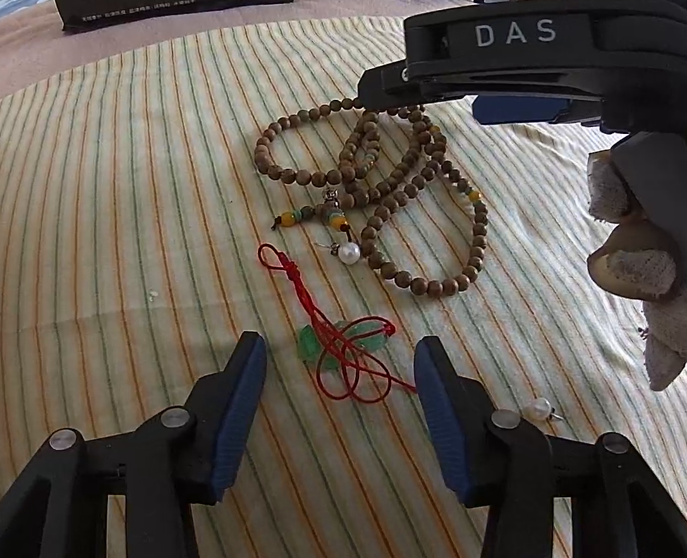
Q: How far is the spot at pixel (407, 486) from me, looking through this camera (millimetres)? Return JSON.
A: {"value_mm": 109}
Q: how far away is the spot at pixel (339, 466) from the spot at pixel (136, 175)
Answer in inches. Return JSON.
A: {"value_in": 5.7}
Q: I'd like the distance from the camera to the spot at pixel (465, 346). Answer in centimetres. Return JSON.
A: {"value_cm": 13.9}
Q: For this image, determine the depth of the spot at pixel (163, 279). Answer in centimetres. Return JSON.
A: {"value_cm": 13.2}
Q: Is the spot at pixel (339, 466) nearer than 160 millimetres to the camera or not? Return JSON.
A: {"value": true}
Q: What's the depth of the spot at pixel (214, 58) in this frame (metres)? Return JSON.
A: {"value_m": 0.217}
